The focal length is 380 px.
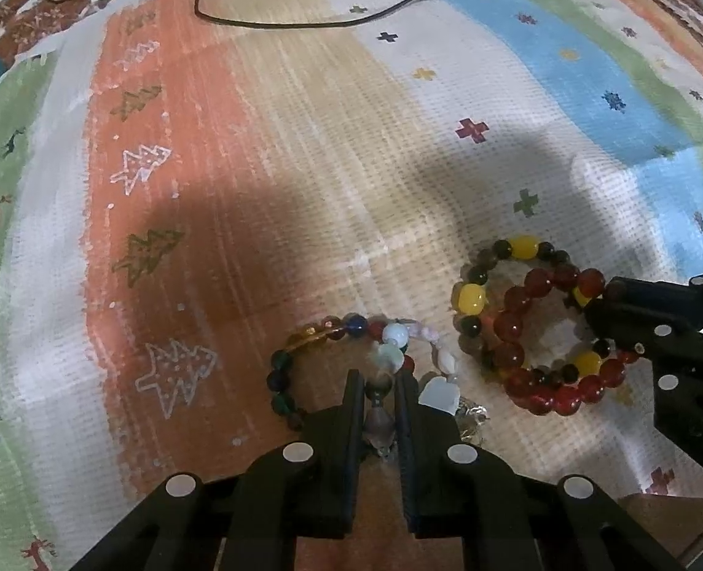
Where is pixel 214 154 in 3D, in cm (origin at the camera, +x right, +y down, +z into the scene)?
(-7.9, -7.4, 19.7)

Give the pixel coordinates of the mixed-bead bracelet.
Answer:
(335, 336)

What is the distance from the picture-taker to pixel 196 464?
0.137m

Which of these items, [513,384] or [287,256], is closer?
[513,384]

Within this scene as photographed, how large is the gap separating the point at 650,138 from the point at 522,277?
18.1 cm

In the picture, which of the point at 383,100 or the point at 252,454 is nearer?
the point at 252,454

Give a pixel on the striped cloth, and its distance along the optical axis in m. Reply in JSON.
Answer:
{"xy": [262, 143], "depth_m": 0.199}

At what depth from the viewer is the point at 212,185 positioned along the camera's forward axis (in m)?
0.189

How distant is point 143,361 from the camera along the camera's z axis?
153 mm

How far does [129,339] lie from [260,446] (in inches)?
3.15

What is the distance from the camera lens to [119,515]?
0.407 feet

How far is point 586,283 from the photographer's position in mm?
149

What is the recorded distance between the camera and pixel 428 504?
0.211 ft

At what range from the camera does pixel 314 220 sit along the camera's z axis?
0.180 m

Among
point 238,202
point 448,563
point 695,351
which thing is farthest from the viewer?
point 238,202

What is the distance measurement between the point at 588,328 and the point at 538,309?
0.030m

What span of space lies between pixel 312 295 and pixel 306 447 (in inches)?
3.70

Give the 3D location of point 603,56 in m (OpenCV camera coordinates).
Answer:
(0.229, -0.217, 0.245)

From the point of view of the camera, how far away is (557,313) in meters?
0.162
